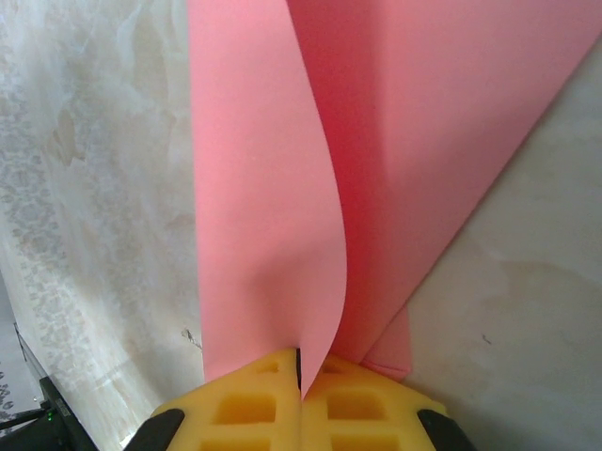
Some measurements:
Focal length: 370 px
> distance camera the surface at (46,259)
30.4 centimetres
> What's the depth to the surface at (158,257)?
14.5 centimetres
> Say the depth of the surface at (136,386).
21.0 centimetres
> So how far away from us is the surface at (310,420) in this picture?
6.1 centimetres
> Work out how far the surface at (45,252) is from the camera's viewpoint.
30.0 centimetres
> camera to the surface at (31,138) distance pls
24.2 centimetres
> For the log: distance between the surface at (158,257) and the surface at (45,252)?
21.8 centimetres
